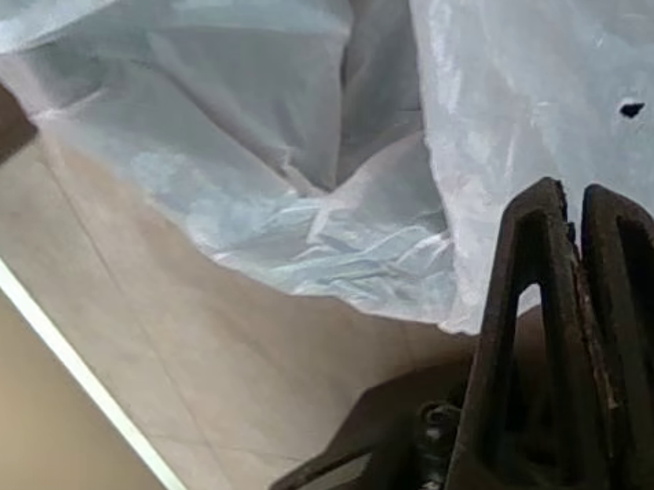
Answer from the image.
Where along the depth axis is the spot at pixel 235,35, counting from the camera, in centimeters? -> roughly 33.5 cm
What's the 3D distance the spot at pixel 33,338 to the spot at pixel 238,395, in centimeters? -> roughly 35.4 cm
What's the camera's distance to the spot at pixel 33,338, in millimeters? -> roughly 1151 mm
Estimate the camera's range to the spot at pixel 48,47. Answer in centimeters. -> roughly 30.2 cm
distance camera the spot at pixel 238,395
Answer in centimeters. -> roughly 91.3 cm
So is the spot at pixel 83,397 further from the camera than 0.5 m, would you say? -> yes
